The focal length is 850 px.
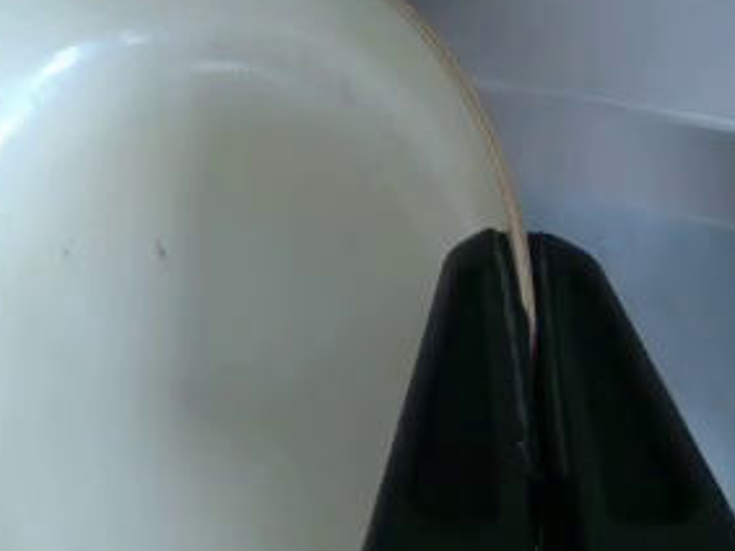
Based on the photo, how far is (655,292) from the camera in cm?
81.9

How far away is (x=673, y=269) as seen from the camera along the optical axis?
32.00 inches

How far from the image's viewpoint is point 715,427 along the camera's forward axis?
2.655 ft

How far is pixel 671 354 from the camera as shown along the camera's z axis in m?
0.816
